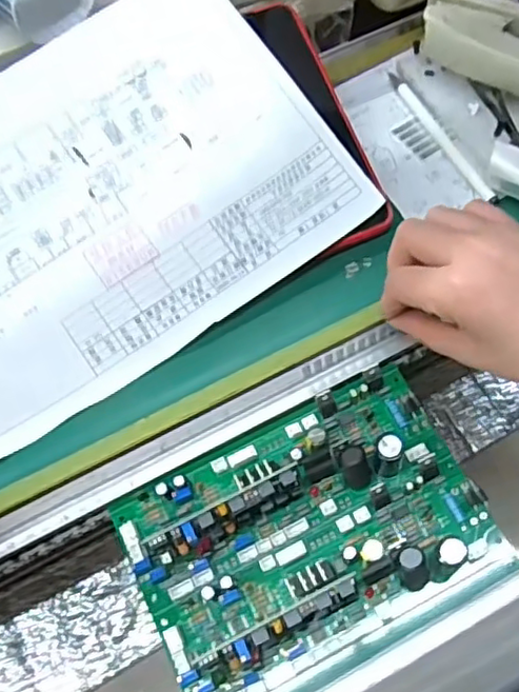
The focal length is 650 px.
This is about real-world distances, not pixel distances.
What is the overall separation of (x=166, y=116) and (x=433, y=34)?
17.6 centimetres

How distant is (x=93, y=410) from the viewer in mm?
381

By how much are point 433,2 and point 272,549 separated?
35.4 centimetres

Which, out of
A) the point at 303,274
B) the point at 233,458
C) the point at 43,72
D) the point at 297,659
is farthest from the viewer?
the point at 43,72

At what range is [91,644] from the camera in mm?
422

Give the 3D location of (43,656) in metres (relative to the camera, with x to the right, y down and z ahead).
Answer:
(-0.137, 0.200, 0.422)

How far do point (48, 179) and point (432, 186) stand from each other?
0.24 metres

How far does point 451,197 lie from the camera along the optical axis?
1.356 ft

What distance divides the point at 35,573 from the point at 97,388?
11.1 centimetres

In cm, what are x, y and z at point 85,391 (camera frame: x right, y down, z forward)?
(-9.6, 2.8, 38.6)

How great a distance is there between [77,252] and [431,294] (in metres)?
0.22

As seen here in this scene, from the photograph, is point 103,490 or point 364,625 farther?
point 103,490

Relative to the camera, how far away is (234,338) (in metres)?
0.40

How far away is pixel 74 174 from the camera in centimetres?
42.7

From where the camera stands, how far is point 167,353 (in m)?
0.39

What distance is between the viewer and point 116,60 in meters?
0.44

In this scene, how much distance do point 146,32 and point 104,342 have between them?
19.5 cm

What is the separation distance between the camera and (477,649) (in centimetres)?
28.8

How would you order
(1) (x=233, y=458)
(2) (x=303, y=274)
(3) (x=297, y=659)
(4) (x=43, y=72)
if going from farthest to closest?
1. (4) (x=43, y=72)
2. (2) (x=303, y=274)
3. (1) (x=233, y=458)
4. (3) (x=297, y=659)

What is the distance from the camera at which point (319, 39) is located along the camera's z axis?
0.54 m

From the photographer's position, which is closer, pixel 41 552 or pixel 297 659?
pixel 297 659

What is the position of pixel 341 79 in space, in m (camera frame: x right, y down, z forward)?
(0.058, -0.177, 0.457)

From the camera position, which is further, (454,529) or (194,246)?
(194,246)
